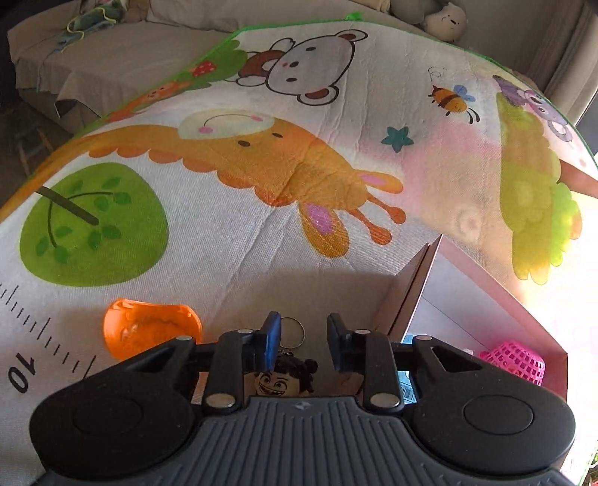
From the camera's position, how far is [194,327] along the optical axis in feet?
0.47

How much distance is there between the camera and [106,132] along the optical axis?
0.886 feet

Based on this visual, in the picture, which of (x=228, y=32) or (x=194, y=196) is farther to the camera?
(x=228, y=32)

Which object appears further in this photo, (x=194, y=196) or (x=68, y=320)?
(x=194, y=196)

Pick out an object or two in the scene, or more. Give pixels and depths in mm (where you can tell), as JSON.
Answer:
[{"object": "printed play mat", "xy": [232, 239], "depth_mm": 218}, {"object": "blue packet", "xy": [406, 385]}, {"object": "pink mesh basket", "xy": [518, 365]}, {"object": "small figurine keychain", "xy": [286, 380], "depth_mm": 141}, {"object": "pink box", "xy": [415, 284], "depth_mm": 167}]

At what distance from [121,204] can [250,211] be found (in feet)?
0.39

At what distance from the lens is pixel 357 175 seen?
32.9cm

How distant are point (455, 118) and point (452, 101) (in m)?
0.03

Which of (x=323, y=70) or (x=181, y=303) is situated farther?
(x=323, y=70)

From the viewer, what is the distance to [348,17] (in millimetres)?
438

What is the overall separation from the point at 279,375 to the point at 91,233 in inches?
7.29

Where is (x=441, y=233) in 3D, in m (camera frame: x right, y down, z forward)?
(0.167, -0.022, 0.306)

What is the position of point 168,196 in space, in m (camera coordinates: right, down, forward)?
(-0.119, -0.049, 0.223)

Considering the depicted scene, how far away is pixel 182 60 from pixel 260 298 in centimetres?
74.4

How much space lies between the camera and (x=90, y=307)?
150 mm

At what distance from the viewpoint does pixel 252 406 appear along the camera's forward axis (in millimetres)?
54

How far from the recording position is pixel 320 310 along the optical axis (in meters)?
0.20

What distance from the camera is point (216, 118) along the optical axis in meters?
0.32
